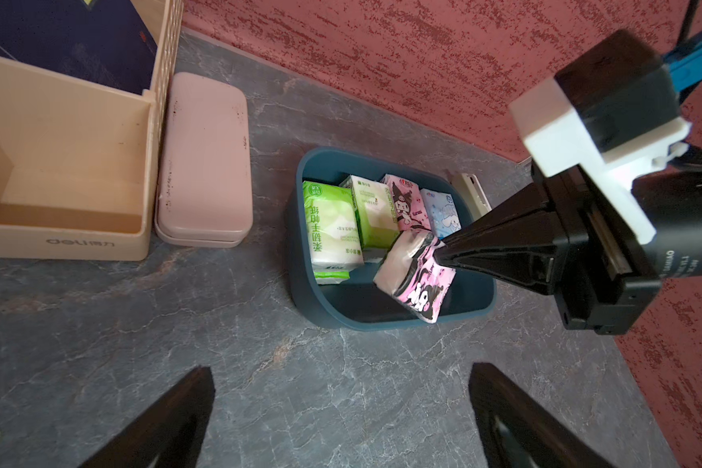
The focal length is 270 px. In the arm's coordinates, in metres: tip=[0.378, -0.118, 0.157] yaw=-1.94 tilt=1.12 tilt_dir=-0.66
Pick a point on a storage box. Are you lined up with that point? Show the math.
Storage box: at (307, 273)
Where the gripper would land, going straight down: (244, 395)
Error right in the picture ≈ 0.016 m
Error up in the picture ≈ 0.069 m
Picture right, in the arm's axes = (cos(yaw), sin(yaw)) = (cos(-1.94), sin(-1.94)) = (-0.361, -0.933)
Picture up, in the arm's axes = (-sin(yaw), cos(yaw)) = (0.933, -0.361)
Move = error right * picture right + error up * picture up = 0.016 * (-0.361, -0.933) + 0.069 * (0.933, -0.361) = (0.059, -0.040) m
Goal = tip + move = (0.378, -0.118) + (0.059, -0.040) = (0.437, -0.158) m
Length of the move = sqrt(0.059^2 + (-0.040)^2) = 0.071 m
Lined up (within 0.02 m)? 0.071 >= 0.02, so no
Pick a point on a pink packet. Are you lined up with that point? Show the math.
Pink packet: at (415, 278)
Where the gripper would land, going straight down: (244, 395)
Error right in the picture ≈ 0.085 m
Error up in the picture ≈ 0.067 m
Picture right, in the arm's axes = (cos(yaw), sin(yaw)) = (cos(-1.94), sin(-1.94)) = (-0.361, -0.933)
Picture up, in the arm's axes = (-sin(yaw), cos(yaw)) = (0.933, -0.361)
Move = error right * picture right + error up * picture up = 0.085 * (-0.361, -0.933) + 0.067 * (0.933, -0.361) = (0.032, -0.103) m
Goal = tip + move = (0.378, -0.118) + (0.032, -0.103) = (0.410, -0.221) m
Length of the move = sqrt(0.032^2 + (-0.103)^2) = 0.108 m
Lined up (within 0.02 m)? 0.108 >= 0.02, so no
